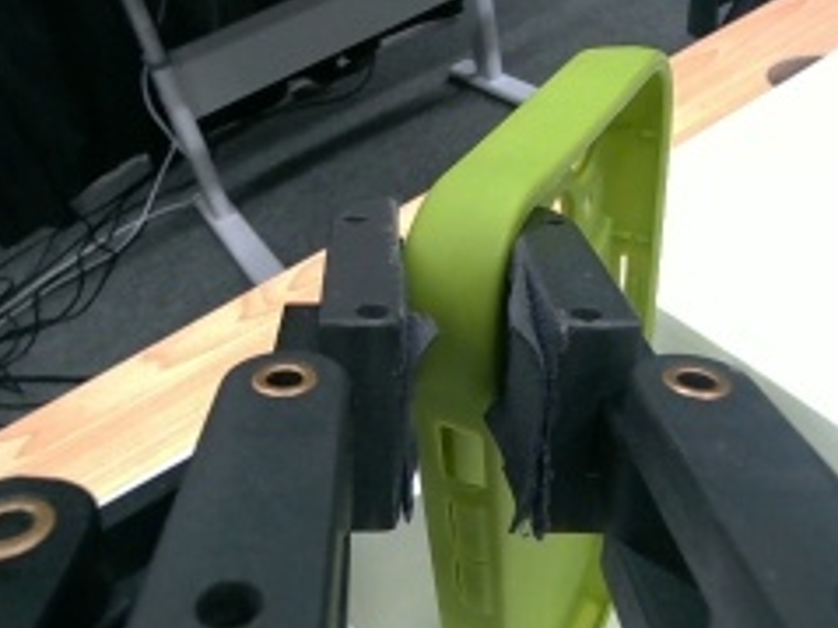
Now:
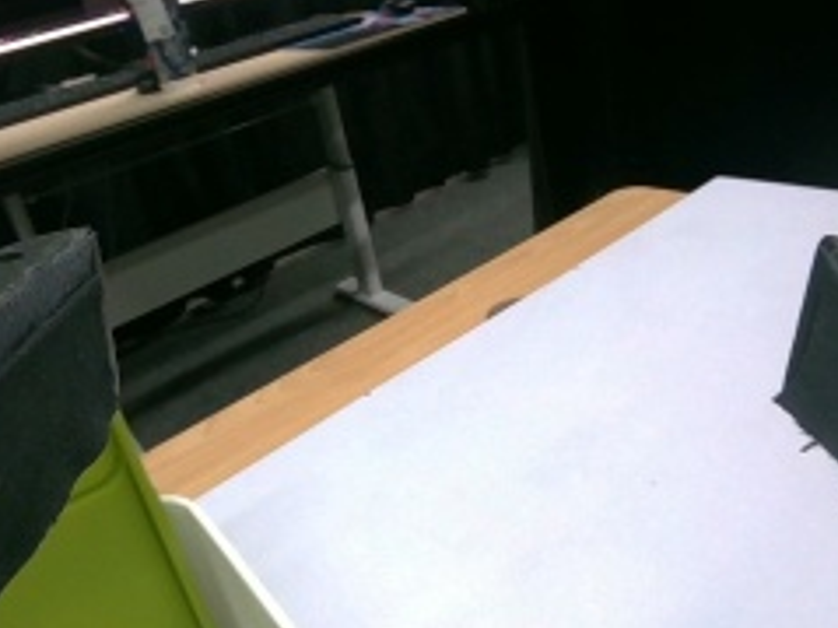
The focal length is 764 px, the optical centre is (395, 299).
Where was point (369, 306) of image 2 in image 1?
[488, 92]
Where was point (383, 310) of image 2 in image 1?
[504, 96]
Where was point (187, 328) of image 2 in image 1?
[290, 110]
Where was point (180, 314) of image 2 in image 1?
[282, 96]
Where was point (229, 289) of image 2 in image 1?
[334, 70]
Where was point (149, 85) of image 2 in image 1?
out of view
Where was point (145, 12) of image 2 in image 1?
out of view
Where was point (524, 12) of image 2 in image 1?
out of view
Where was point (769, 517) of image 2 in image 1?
out of view
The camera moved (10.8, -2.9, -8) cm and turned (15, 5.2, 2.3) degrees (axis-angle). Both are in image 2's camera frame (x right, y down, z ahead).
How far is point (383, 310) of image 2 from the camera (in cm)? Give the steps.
In image 1: (504, 96)
Lens distortion: small
Corrected for the turn = (504, 96) rotated by (-15, -5.2, -2.3) degrees = (427, 299)
Disparity in x = 427 − 383 = 44 px
Pixels from centre = 427 − 395 = 32 px
Depth = (focal length × move right − pixels from centre × move ahead) ÷ disparity = (764 × 10.8 − 32 × (-8)) ÷ 44 = (8251.2 − (-256)) ÷ 44 = 8507.2 ÷ 44 = 193.3 cm
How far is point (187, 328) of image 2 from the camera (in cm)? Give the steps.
In image 1: (290, 110)
Lens distortion: small
Corrected for the turn = (290, 110) rotated by (-15, -5.2, -2.3) degrees = (219, 318)
Disparity in x = 219 − 187 = 32 px
Pixels from centre = 219 − 395 = -176 px
Depth = (focal length × move right − pixels from centre × move ahead) ÷ disparity = (764 × 10.8 − (-176) × (-8)) ÷ 32 = (8251.2 − 1408) ÷ 32 = 6843.2 ÷ 32 = 213.8 cm
